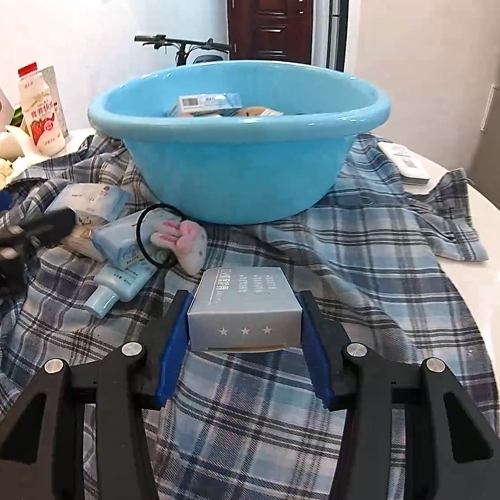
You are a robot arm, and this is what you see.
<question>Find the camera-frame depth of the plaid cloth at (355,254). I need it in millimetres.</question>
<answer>237 millimetres</answer>
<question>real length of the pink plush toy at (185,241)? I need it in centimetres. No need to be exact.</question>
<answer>5 centimetres</answer>
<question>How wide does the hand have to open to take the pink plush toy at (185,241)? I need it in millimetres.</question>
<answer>32 millimetres</answer>
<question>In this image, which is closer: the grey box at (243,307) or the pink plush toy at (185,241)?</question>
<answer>The grey box</answer>
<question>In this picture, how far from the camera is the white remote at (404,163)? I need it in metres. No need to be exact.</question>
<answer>0.33 metres</answer>
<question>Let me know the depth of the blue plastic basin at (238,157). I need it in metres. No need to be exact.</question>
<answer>0.18 metres</answer>
